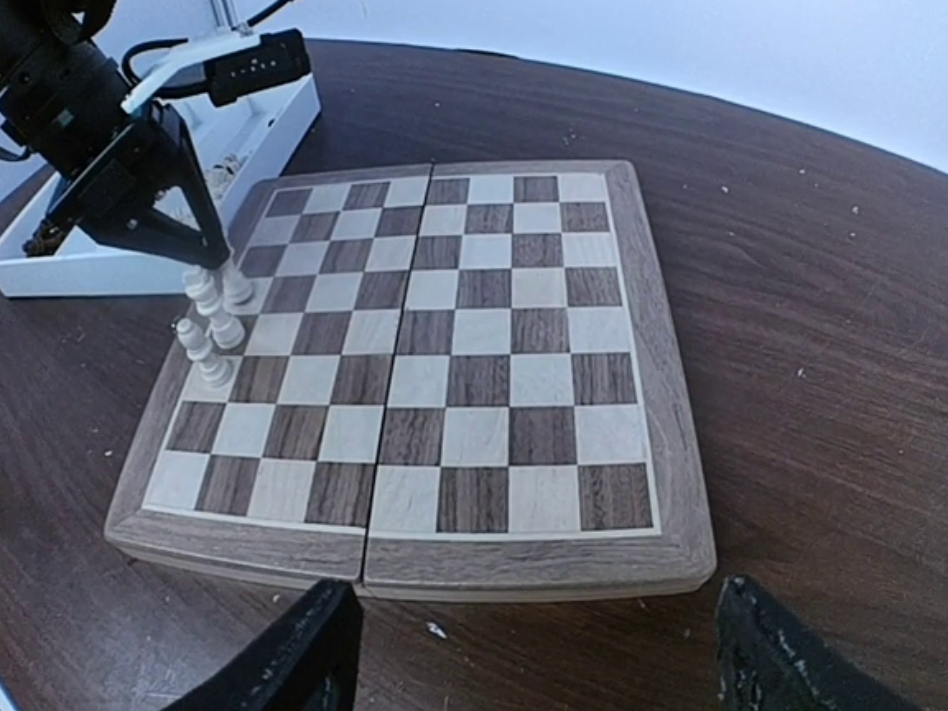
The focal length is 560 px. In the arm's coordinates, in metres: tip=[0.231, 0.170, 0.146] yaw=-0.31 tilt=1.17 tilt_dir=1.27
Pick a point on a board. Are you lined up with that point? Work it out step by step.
Board: pixel (453, 417)
Going straight down, the gripper lands at: (546, 682)
Gap right in the image ≈ -0.039 m
Gap up in the image ≈ 0.116 m
Image right, in the arm's axes = (cos(yaw), sin(yaw)) = (cos(-0.31), sin(-0.31)) = (0.952, -0.305)
Image up, in the arm's axes = (-sin(yaw), cos(yaw)) = (0.305, 0.952)
Move = gap right * image right + gap up * image up = -0.039 * (0.952, -0.305) + 0.116 * (0.305, 0.952) = (-0.002, 0.122) m
New position = tip + move = (0.231, 0.170) + (-0.002, 0.122) = (0.229, 0.292) m
Distance to move = sqrt((-0.002)^2 + 0.122^2) = 0.122 m
Lined up (within 0.02 m)? 0.122 >= 0.02, so no
